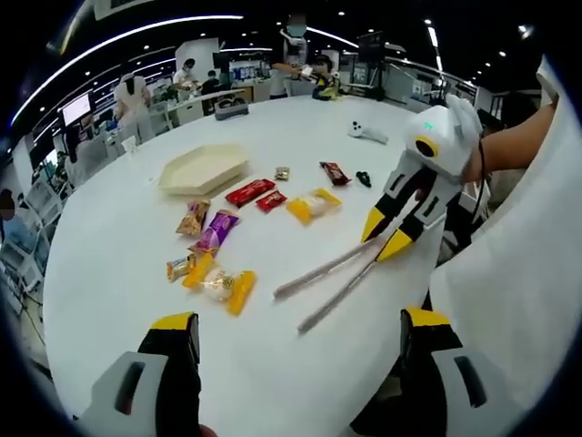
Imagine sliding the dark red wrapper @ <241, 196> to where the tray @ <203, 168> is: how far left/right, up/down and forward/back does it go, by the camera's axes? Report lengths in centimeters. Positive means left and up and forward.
(12.5, 8.2, 9.3)
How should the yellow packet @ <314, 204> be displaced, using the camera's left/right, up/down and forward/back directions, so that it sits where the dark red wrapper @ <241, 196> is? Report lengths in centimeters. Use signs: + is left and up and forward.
(11.4, 1.7, 2.5)
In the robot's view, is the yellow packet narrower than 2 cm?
no
